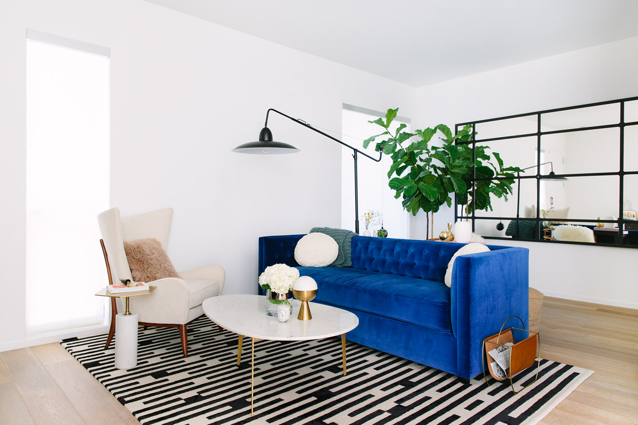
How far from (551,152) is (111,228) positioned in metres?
4.94

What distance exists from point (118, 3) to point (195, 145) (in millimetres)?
1361

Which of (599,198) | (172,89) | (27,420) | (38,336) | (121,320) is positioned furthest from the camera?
(599,198)

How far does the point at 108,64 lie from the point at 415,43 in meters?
3.23

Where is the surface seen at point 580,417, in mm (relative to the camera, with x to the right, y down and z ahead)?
(1343, 1055, 2098)

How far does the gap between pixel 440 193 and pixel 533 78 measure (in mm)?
1865

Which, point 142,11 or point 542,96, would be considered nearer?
point 142,11

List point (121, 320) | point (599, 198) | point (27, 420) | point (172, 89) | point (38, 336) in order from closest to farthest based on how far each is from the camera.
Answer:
point (27, 420), point (121, 320), point (38, 336), point (172, 89), point (599, 198)

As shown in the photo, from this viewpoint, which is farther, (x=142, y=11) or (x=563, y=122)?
(x=563, y=122)

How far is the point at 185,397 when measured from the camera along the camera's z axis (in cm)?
228

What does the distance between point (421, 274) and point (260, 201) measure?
201 cm

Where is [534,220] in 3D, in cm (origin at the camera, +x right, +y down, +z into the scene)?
(273, 11, 519)

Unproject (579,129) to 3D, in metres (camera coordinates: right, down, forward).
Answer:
(3.09, -0.99, 4.84)

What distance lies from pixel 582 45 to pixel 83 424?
19.2 ft

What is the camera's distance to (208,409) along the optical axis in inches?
84.0

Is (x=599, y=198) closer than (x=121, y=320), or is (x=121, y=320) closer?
(x=121, y=320)

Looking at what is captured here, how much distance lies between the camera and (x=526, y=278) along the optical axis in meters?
2.93

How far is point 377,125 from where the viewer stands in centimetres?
621

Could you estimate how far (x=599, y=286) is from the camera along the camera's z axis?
4684 millimetres

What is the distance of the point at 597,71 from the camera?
4.76 meters

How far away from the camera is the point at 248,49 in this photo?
4.50 meters

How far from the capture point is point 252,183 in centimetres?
453

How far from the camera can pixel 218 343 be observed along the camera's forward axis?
3223 millimetres
